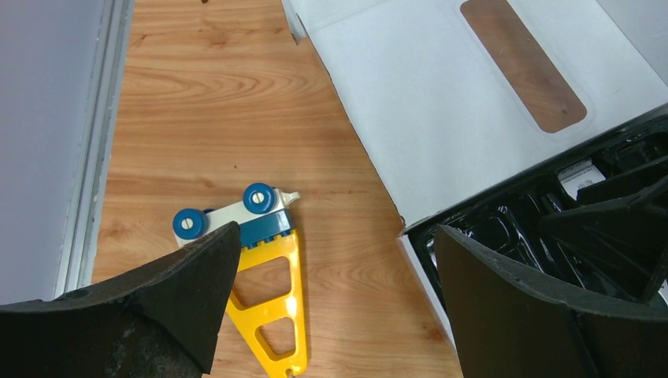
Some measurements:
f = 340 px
Which is further into the scene, point (308, 45) or point (604, 87)? Point (308, 45) is the farther one.
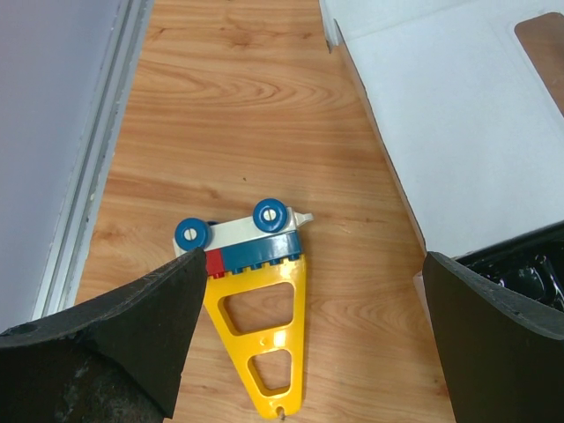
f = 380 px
Which is further into the scene, point (132, 52) or point (348, 362)? Point (132, 52) is the farther one.
